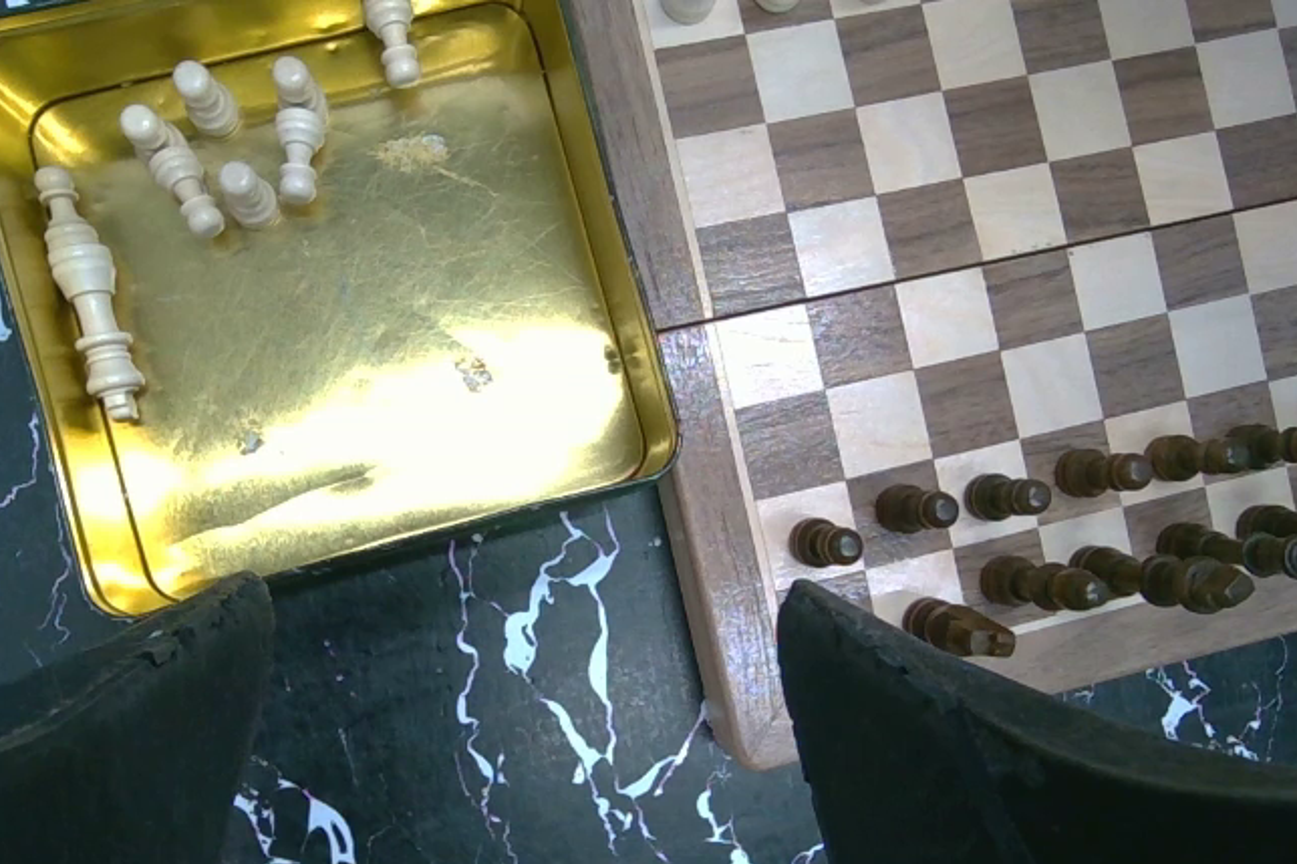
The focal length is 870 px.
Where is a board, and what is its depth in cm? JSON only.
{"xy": [1046, 220], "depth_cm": 28.5}
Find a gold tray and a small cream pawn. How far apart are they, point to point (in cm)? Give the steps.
Gold tray: at (399, 363), depth ≈ 28.8 cm
Small cream pawn: at (210, 105), depth ≈ 26.7 cm
Offset across the image ≈ 9.5 cm
Depth offset = 28.8 − 26.7 = 2.1 cm
Straight-line distance = √(offset across the image² + depth offset²) = √(9.5² + 2.1²) = 9.7 cm
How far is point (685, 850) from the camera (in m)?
0.299
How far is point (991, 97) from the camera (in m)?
0.284
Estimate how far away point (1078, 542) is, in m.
0.285
